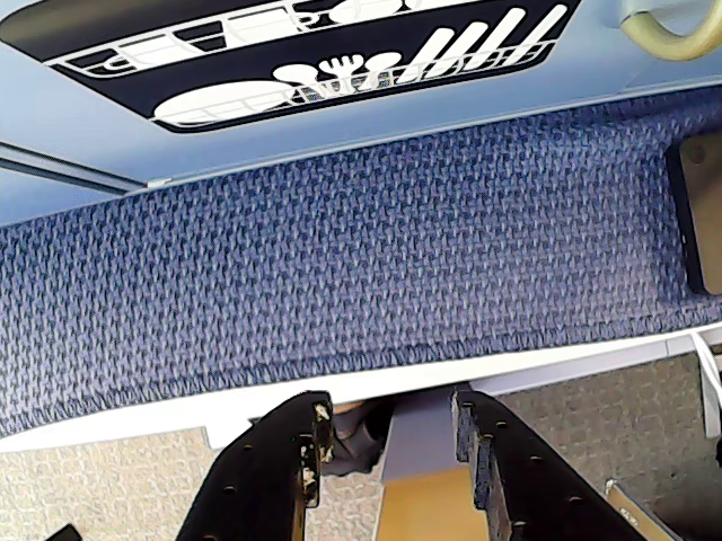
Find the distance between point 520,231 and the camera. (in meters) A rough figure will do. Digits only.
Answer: 0.29
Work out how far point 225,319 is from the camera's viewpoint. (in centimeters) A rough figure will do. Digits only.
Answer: 30
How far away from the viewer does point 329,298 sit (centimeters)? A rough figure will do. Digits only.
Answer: 30
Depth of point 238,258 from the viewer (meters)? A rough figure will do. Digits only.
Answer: 0.29
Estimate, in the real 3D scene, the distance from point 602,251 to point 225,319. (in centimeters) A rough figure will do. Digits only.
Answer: 15
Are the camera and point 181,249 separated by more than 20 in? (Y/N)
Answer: N.
